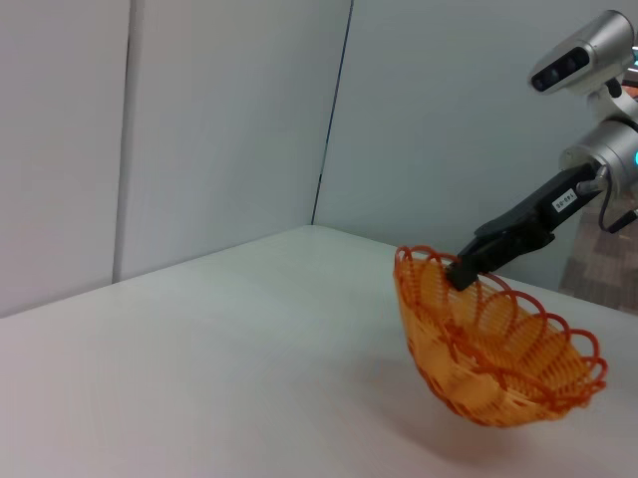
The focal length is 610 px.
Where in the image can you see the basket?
(498,350)

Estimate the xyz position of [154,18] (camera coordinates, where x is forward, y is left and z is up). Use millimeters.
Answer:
(512, 132, 187)

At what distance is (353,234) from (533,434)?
1.643ft

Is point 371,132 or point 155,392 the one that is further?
point 371,132

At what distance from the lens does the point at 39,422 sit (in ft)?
1.14

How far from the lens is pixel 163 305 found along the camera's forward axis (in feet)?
1.76

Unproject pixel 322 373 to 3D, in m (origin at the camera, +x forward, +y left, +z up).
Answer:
(0.462, -0.008, -0.101)

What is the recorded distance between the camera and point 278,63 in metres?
0.70

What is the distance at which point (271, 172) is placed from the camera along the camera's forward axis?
0.76 meters

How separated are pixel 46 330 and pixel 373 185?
0.53 m

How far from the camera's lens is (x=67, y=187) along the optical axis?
1.582ft

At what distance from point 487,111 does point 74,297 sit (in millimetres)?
558

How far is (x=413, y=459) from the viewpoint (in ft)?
1.23

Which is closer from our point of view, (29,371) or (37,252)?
(29,371)

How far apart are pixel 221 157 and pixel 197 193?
0.05 meters

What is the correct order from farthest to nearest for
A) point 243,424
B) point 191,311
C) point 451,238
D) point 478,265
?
point 451,238, point 191,311, point 478,265, point 243,424

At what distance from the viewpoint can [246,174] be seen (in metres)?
0.71

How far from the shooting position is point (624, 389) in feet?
1.74
